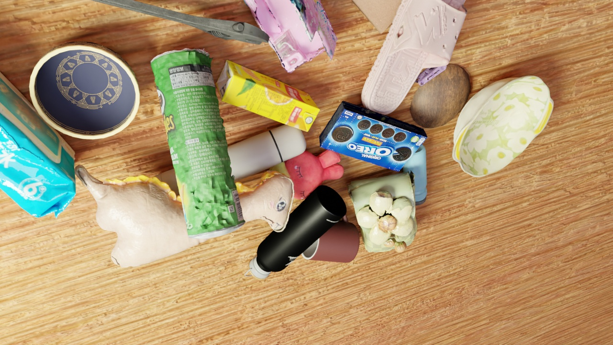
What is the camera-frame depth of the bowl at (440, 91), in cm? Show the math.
Edges: (412, 118), (469, 75)
Real span across the line of sight ≈ 11.8 cm
Span in pixels = √((469 − 412)² + (118 − 75)²) = 71 px
Focal length ≈ 440 px
Distance from the camera = focal length × real span / span in pixels = 440 × 11.8 / 71 = 73.1 cm
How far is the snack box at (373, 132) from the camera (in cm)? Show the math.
Edges: (328, 121), (415, 151)
Real span across the line of sight ≈ 14.4 cm
Span in pixels = √((415 − 328)² + (151 − 121)²) = 92 px
Distance from the camera = focal length × real span / span in pixels = 440 × 14.4 / 92 = 68.9 cm
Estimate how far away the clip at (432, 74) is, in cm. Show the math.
Edges: (418, 84), (446, 65)
Real span across the line of sight ≈ 5.3 cm
Span in pixels = √((446 − 418)² + (84 − 65)²) = 34 px
Distance from the camera = focal length × real span / span in pixels = 440 × 5.3 / 34 = 68.6 cm
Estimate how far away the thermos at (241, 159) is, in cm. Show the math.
Edges: (170, 188), (303, 135)
Real span across the line of sight ≈ 21.0 cm
Span in pixels = √((303 − 170)² + (188 − 135)²) = 143 px
Distance from the camera = focal length × real span / span in pixels = 440 × 21.0 / 143 = 64.6 cm
